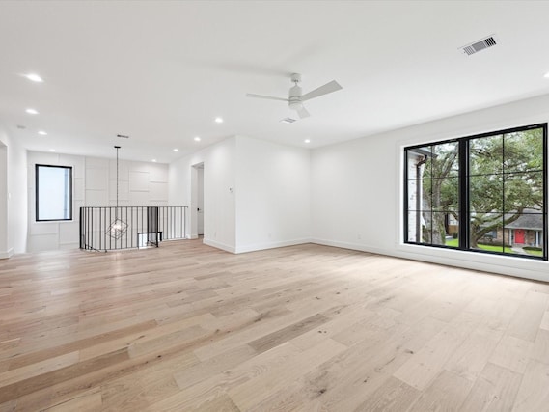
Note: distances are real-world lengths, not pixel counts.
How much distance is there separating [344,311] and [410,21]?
2914 mm

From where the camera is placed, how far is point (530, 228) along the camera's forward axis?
4.17 m

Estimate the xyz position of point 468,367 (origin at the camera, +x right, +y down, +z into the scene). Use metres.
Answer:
(1.41, 1.18, 1.85)

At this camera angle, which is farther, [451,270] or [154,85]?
[451,270]

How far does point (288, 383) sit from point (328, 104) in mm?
3884

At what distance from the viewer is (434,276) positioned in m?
4.12

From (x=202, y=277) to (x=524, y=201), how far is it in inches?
215

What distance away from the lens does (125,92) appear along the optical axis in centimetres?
366

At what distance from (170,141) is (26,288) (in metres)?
4.30

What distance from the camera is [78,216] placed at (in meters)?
8.57

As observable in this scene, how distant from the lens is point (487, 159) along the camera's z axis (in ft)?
15.0

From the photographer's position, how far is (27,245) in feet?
24.7

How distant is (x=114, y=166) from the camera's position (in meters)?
9.18

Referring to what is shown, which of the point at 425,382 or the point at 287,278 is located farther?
the point at 287,278

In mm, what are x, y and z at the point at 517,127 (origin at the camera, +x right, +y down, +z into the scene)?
(3984, -1282, 4170)

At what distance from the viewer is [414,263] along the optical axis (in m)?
4.94

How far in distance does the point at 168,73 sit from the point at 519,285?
569cm

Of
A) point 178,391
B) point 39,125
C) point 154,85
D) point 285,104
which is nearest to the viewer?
point 178,391

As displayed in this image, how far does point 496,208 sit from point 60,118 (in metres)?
8.17

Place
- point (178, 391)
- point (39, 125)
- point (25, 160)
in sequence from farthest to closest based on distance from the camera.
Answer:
point (25, 160)
point (39, 125)
point (178, 391)

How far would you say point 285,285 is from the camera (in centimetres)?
362

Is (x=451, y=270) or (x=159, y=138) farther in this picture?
(x=159, y=138)

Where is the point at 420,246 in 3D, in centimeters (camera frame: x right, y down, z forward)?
(301, 84, 523)
